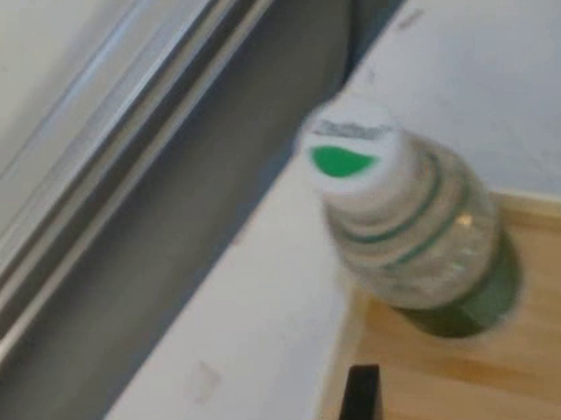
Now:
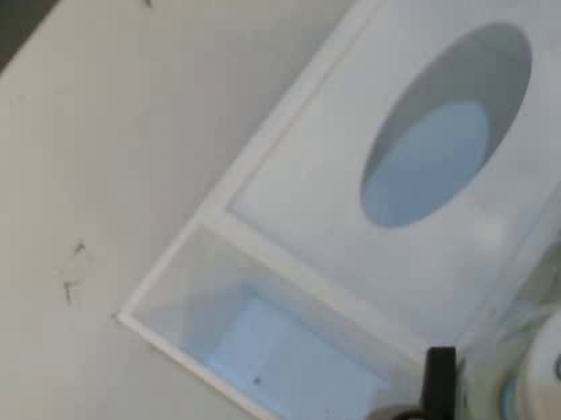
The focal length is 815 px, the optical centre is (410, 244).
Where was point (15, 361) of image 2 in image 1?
[540, 75]
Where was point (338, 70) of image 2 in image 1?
out of view
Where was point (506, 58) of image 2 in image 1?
out of view
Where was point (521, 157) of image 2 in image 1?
out of view
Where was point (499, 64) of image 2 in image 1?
out of view
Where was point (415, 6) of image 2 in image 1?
out of view
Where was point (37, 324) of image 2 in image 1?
[554, 47]
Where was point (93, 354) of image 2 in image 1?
out of view
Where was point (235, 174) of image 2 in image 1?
out of view
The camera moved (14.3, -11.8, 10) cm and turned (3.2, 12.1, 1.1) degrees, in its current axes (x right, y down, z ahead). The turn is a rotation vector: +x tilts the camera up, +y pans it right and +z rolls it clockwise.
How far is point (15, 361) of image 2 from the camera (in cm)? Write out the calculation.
Match in image 1: (540, 75)
Lens distortion: small
Corrected for the turn = (540, 75) rotated by (-3.2, -12.1, -1.1) degrees = (364, 123)
Parallax in x = 364 - 15 = 349 px
Pixels from centre = 364 - 410 = -46 px
Depth = (focal length * move right - pixels from centre * move ahead) / parallax = (815 * 14.3 - (-46) * 10) / 349 = (11654.5 - (-460)) / 349 = 12114.5 / 349 = 34.7 cm
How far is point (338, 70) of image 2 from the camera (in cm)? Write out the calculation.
Match in image 1: out of view, so can't triangulate
Depth by eye: about 29.4 cm
